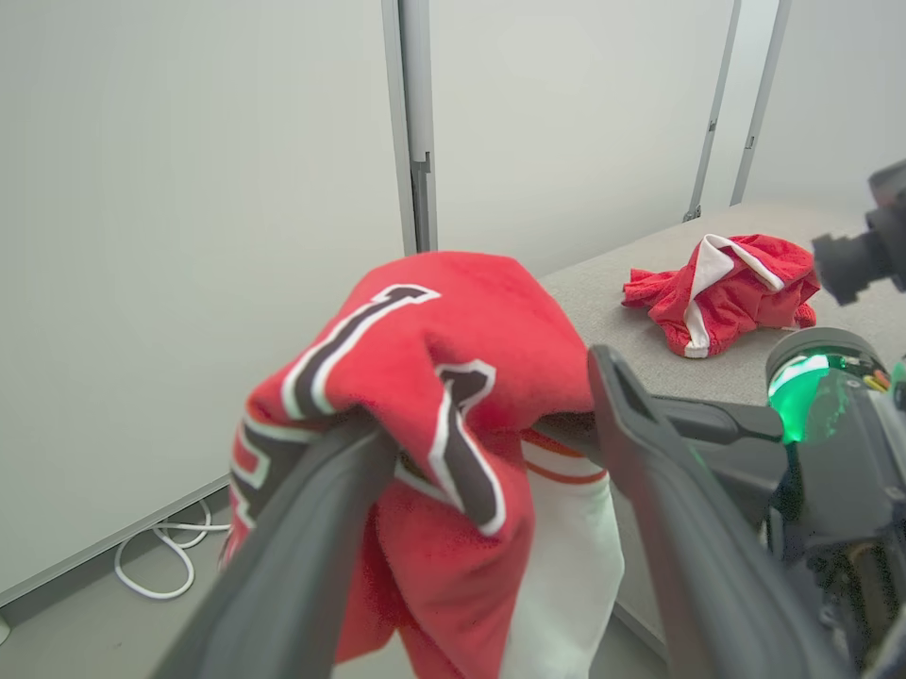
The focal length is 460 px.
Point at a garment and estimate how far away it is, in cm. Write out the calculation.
Pixel: (743, 286)
Edges: (704, 236), (734, 340)
Size in pixels = sqrt((734 - 704)**2 + (340 - 236)**2) = 108 px
Real size ~ 11.3 cm
Distance from the camera = focal length * real size / size in pixels = 460 * 11.3 / 108 = 48.1 cm
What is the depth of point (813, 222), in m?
0.927
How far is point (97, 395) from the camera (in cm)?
54.7
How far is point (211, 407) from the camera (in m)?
0.658
